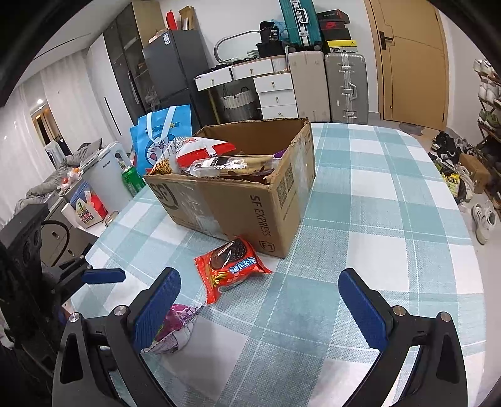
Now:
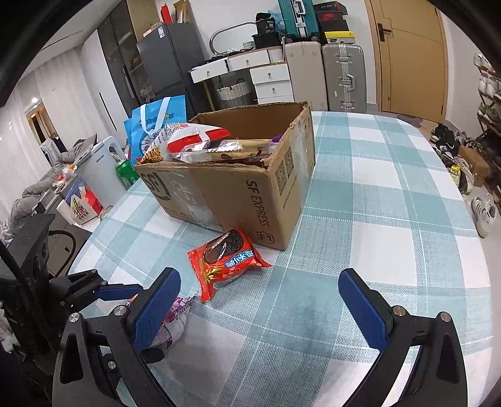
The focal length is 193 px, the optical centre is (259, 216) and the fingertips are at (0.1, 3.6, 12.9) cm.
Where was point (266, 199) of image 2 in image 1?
[268, 212]
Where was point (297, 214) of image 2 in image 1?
[297, 225]
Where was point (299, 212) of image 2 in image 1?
[298, 223]
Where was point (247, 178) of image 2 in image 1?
[251, 193]
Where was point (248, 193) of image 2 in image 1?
[252, 206]
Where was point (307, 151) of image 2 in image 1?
[307, 166]
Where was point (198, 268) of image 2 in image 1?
[204, 274]
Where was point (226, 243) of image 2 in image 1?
[231, 250]
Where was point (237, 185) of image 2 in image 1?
[242, 199]
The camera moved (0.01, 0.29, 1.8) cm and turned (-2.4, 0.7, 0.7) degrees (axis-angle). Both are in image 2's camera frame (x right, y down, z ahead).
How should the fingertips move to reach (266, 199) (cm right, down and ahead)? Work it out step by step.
In image 1: (268, 212)
Lens distortion: small
With the camera's turn undone = (268, 212) rotated by (2.4, -0.7, -0.7) degrees = (266, 204)
Disparity in y = 204 − 199 = 5 px, too small to triangulate
Estimated depth ≈ 16.2 cm
Right of the camera = (x − centre x) × depth ÷ focal length = (266 − 259) × 16.2 ÷ 193 = 0.6 cm
Down from the camera = (y − centre y) × depth ÷ focal length = (199 − 216) × 16.2 ÷ 193 = -1.4 cm
Offset = (right, down, depth) − fingertips = (0.6, -1.4, 16.2) − (0.1, 3.6, 12.9) = (0.5, -5.0, 3.3) cm
Would the fingertips close on that exact spot? no
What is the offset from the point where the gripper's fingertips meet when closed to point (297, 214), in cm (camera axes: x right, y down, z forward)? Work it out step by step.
In image 1: (297, 225)
Lens distortion: small
With the camera's turn undone = (297, 225) rotated by (2.4, -0.7, -0.7) degrees = (295, 216)
Disparity in x = 295 − 297 = -2 px, too small to triangulate
Estimated depth ≈ 23.4 cm
Right of the camera = (x − centre x) × depth ÷ focal length = (297 − 259) × 23.4 ÷ 193 = 4.6 cm
Down from the camera = (y − centre y) × depth ÷ focal length = (214 − 216) × 23.4 ÷ 193 = -0.2 cm
Offset = (right, down, depth) − fingertips = (4.6, -0.2, 23.4) − (0.1, 3.6, 12.9) = (4.5, -3.8, 10.5) cm
Would the fingertips close on that exact spot? no
